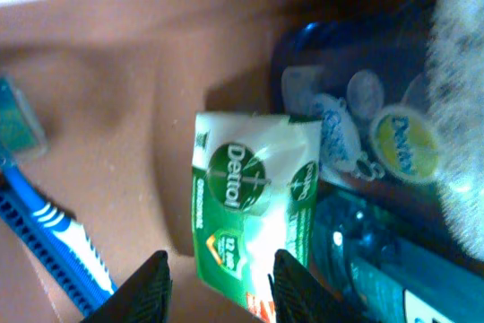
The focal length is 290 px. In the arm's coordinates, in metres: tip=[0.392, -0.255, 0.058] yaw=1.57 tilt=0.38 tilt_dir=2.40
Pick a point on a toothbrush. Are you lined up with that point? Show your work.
Toothbrush: at (53, 224)
Where the gripper would land: (201, 225)
Offset right in the image: about -0.064 m
Offset up in the image: about -0.001 m
Image right, in the arm's axes = (cos(yaw), sin(yaw)) = (cos(1.57), sin(1.57)) = (0.001, 1.000)
Image up, in the arm's axes = (-sin(yaw), cos(yaw)) = (-1.000, 0.001)
Move = offset right * image right + offset up * image up = -0.064 * (0.001, 1.000) + (-0.001) * (-1.000, 0.001) = (0.001, -0.064) m
Target = tip + move = (0.392, -0.255) + (0.001, -0.064) = (0.393, -0.319) m
Distance to move = sqrt(0.001^2 + (-0.064)^2) = 0.064 m
Lined up (within 0.02 m)? 0.064 >= 0.02, so no
